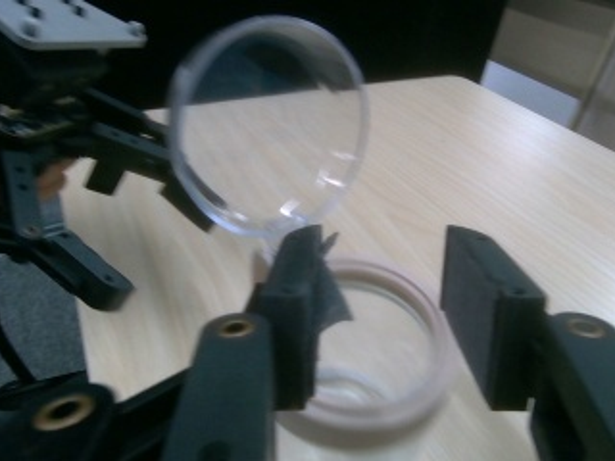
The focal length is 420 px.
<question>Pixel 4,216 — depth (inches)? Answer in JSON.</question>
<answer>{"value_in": 7.6}</answer>
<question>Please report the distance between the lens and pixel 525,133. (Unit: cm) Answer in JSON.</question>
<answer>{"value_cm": 53.5}</answer>
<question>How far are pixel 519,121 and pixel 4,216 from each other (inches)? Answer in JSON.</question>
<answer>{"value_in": 23.2}</answer>
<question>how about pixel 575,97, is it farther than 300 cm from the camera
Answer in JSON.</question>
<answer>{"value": false}</answer>
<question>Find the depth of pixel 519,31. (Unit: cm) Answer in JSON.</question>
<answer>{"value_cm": 167.2}</answer>
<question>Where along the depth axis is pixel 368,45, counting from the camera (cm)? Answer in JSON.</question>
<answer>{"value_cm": 107.9}</answer>
